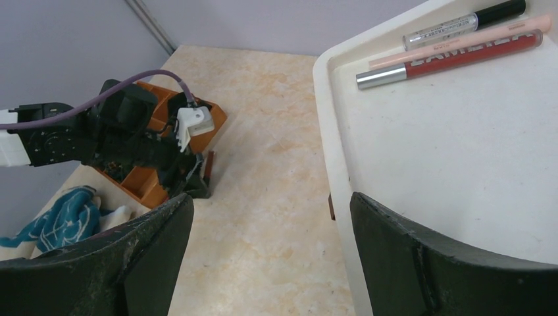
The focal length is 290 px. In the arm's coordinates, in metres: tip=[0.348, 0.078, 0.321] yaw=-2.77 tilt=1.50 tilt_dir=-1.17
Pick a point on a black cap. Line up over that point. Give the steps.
Black cap: pixel (505, 13)
Spot straight below the gripper: (349, 300)
Gap right in the image ~ 0.183 m
Gap up in the image ~ 0.159 m
Image right, in the arm's axes = (cos(yaw), sin(yaw)) = (cos(-2.77), sin(-2.77)) = (-0.932, -0.363)
Image up, in the arm's axes = (-sin(yaw), cos(yaw)) = (0.363, -0.932)
Move = gap right * image right + gap up * image up = 0.183 * (-0.932, -0.363) + 0.159 * (0.363, -0.932) = (-0.113, -0.215) m
New position = tip + move = (0.348, 0.078) + (-0.113, -0.215) = (0.235, -0.137) m
Distance to move = sqrt((-0.113)**2 + (-0.215)**2) = 0.243 m
Lined up already (within 0.02 m)? 0.243 >= 0.02, so no
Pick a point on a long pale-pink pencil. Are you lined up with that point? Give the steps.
Long pale-pink pencil: pixel (541, 22)
Spot straight below the gripper: (349, 300)
Gap right in the image ~ 0.195 m
Gap up in the image ~ 0.135 m
Image right, in the arm's axes = (cos(yaw), sin(yaw)) = (cos(-2.77), sin(-2.77)) = (-0.932, -0.363)
Image up, in the arm's axes = (-sin(yaw), cos(yaw)) = (0.363, -0.932)
Move = gap right * image right + gap up * image up = 0.195 * (-0.932, -0.363) + 0.135 * (0.363, -0.932) = (-0.133, -0.197) m
New position = tip + move = (0.348, 0.078) + (-0.133, -0.197) = (0.215, -0.119) m
Distance to move = sqrt((-0.133)**2 + (-0.197)**2) = 0.238 m
Lined up (within 0.02 m)? 0.238 >= 0.02, so no
